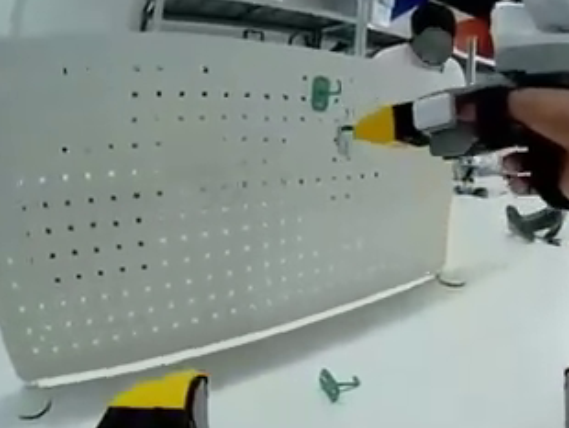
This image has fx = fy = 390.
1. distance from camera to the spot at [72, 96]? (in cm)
~33.6 centimetres
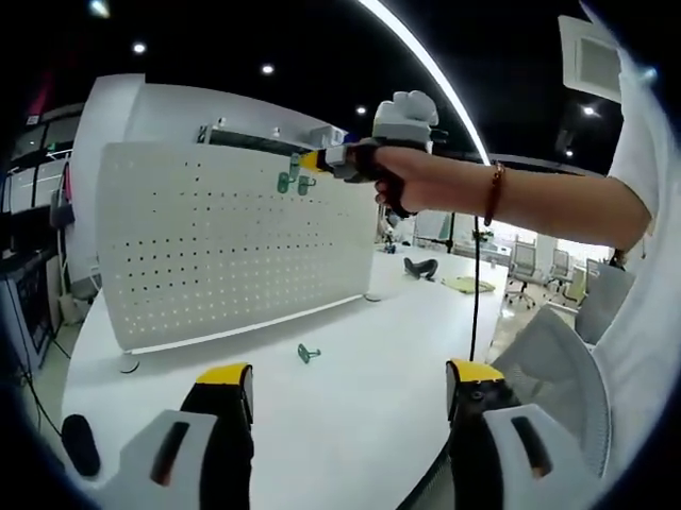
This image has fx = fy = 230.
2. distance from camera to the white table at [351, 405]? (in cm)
~27.8 centimetres
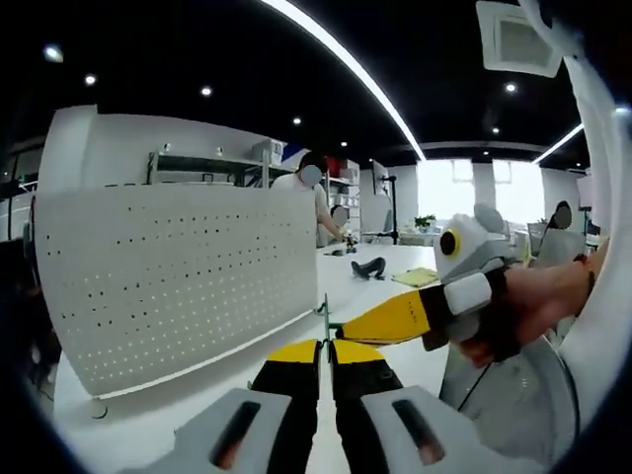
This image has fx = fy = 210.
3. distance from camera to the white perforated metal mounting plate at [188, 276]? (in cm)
~33.3 centimetres
